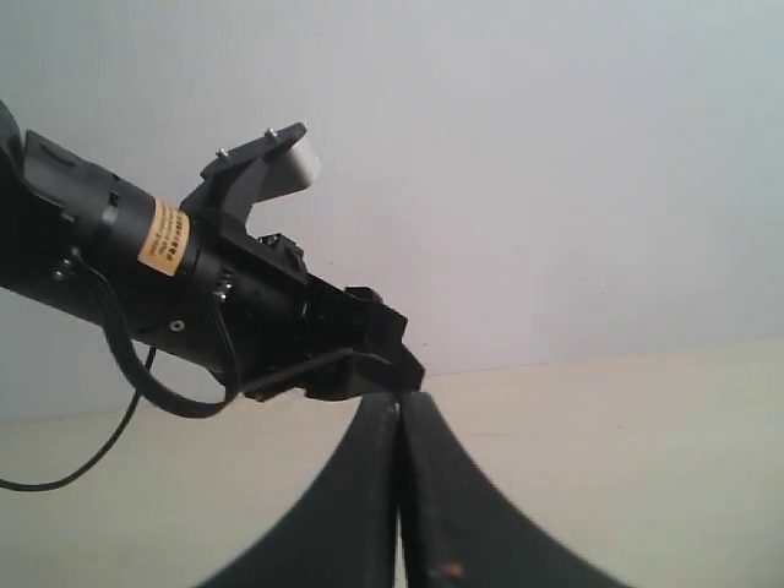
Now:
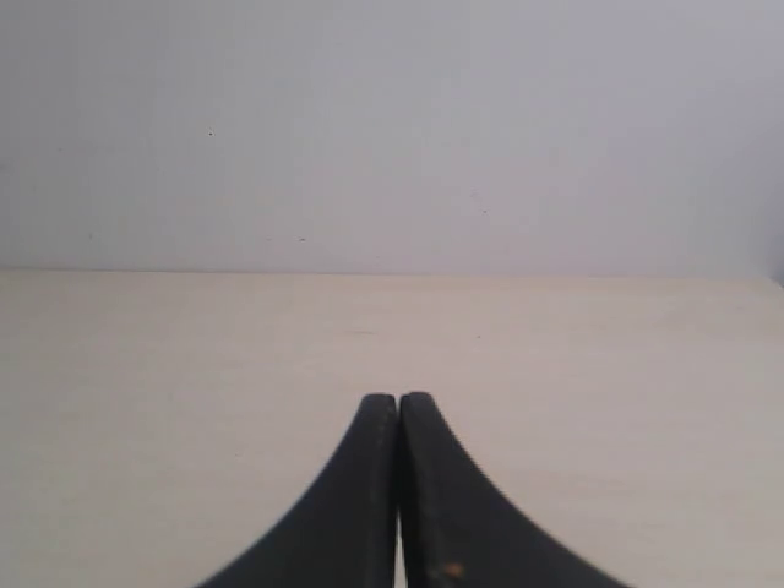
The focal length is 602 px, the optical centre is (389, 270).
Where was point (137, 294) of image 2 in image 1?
[287, 418]
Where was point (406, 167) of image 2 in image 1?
[514, 265]
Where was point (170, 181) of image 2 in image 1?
hidden
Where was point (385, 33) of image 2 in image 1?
[475, 151]
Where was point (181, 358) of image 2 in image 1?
hidden
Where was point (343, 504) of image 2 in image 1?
on the gripper
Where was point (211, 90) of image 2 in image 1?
[328, 227]
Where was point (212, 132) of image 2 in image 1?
[333, 263]
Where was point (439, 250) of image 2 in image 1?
[561, 338]
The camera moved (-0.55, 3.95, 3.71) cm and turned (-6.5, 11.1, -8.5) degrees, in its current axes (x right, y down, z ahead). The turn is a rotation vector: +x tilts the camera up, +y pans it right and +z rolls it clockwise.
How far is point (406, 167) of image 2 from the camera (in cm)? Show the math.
Match in image 1: (514, 265)
Lens distortion: small
With the camera's turn undone = (514, 265) rotated by (6.5, -11.1, 8.5) degrees = (401, 207)
Shift in y = 207 - 167 = 40 px
Pixels from centre = 207 - 270 = -63 px
Depth = (focal length × move down - pixels from centre × move ahead) / shift = (602 × 3.95 - (-63) × 3.71) / 40 = (2377.9 - (-233.73)) / 40 = 2611.63 / 40 = 65.3 cm
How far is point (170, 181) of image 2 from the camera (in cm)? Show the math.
Match in image 1: hidden, so can't triangulate
Estimated depth ≈ 67.7 cm
